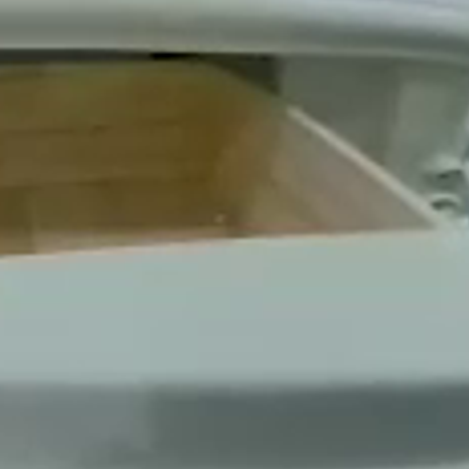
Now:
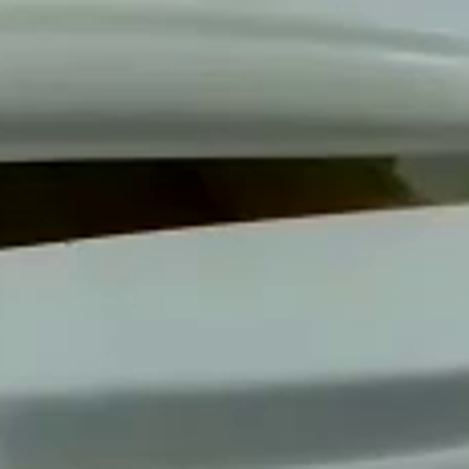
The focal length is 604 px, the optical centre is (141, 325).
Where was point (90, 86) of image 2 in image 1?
[40, 7]
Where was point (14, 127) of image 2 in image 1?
[4, 27]
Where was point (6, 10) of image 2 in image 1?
out of view
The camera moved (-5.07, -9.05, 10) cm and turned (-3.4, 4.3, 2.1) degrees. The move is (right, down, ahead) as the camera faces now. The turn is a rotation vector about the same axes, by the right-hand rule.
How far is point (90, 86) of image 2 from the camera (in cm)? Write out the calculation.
Match in image 1: (40, 7)
Lens distortion: too large to triangulate
Depth ≈ 10.7 cm
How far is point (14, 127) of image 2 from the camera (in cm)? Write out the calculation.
Match in image 1: (4, 27)
Lens distortion: too large to triangulate
Depth ≈ 10.9 cm
